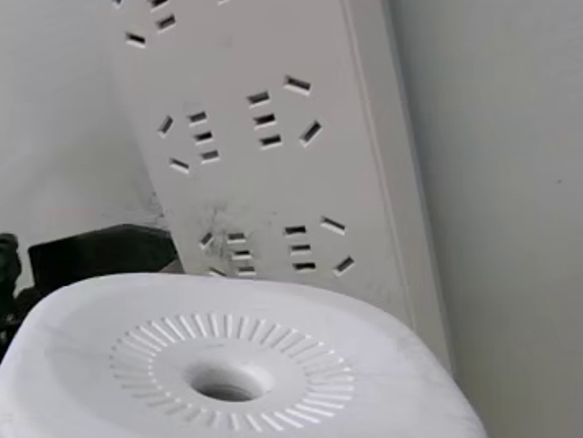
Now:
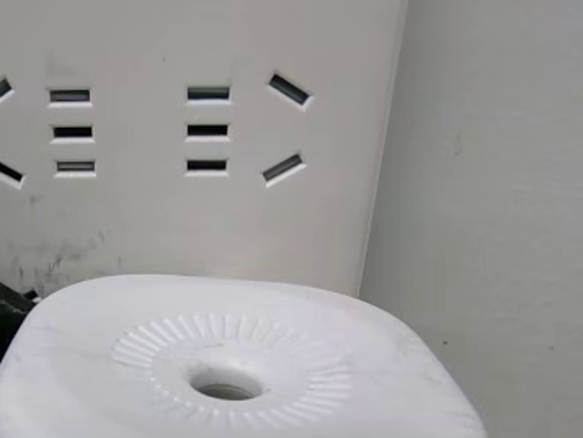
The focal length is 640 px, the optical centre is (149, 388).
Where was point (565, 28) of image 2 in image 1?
out of view
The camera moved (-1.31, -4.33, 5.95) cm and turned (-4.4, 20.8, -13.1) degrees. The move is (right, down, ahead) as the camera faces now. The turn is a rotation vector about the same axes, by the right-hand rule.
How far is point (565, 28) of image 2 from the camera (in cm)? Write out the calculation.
In image 1: out of view, so can't triangulate
Estimated depth ≈ 11.2 cm
